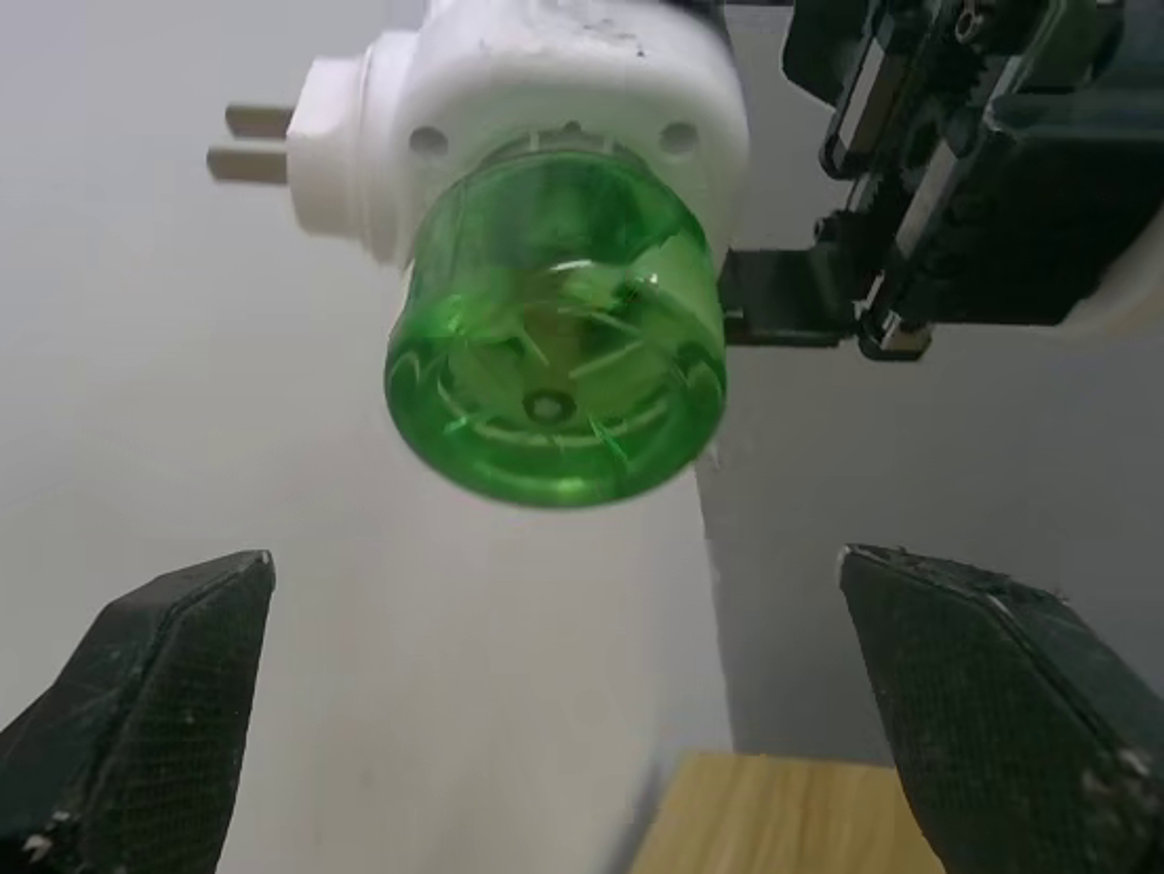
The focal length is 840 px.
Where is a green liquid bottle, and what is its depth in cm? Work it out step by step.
Position in the image: (558, 348)
Opposite edges: (555, 152), (555, 506)
Span in the image = 506 - 152 = 354 px
True span ~ 4.5 cm
Depth = focal length * true span / span in the image = 840 * 4.5 / 354 = 10.7 cm
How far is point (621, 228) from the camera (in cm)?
10.1
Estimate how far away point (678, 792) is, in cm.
54.5
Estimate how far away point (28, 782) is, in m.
0.06
